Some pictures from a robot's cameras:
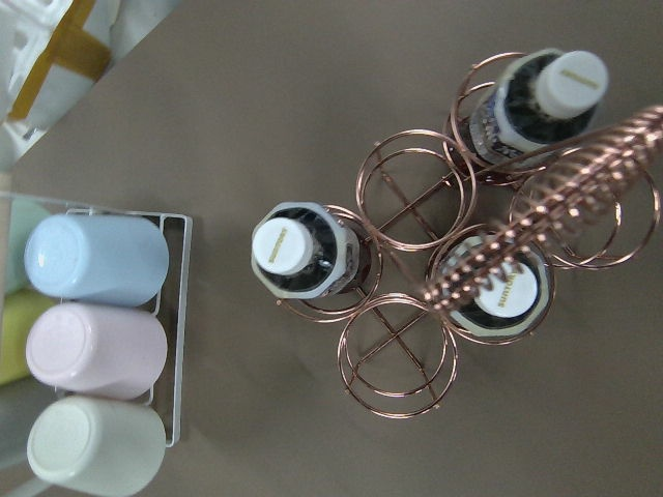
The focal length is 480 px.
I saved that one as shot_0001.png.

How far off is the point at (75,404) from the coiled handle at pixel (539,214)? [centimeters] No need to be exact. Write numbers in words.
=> thirty-two centimetres
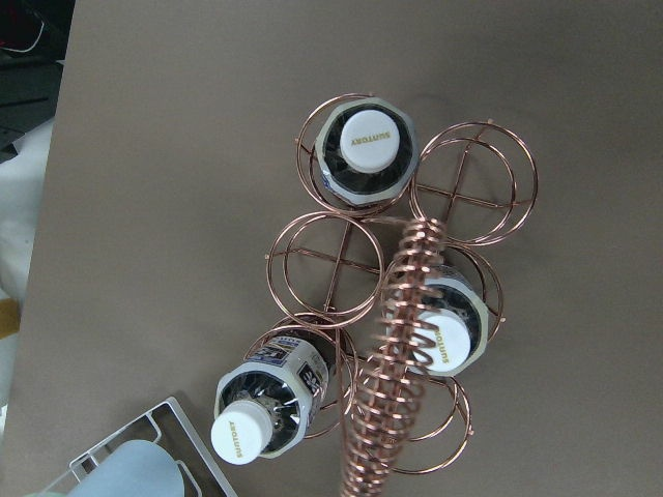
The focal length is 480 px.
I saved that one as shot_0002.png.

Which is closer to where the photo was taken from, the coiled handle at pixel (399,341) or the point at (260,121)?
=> the coiled handle at pixel (399,341)
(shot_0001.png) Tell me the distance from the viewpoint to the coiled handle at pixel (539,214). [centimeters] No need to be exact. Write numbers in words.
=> twenty-six centimetres
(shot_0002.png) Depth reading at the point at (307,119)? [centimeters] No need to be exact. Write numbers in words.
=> forty-five centimetres
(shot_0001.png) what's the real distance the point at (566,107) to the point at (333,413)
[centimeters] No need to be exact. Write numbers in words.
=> thirty-three centimetres
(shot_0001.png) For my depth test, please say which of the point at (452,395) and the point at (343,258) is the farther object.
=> the point at (452,395)
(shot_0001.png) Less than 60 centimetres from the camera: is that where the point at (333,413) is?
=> yes
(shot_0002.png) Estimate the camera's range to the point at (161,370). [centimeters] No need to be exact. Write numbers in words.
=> fifty centimetres
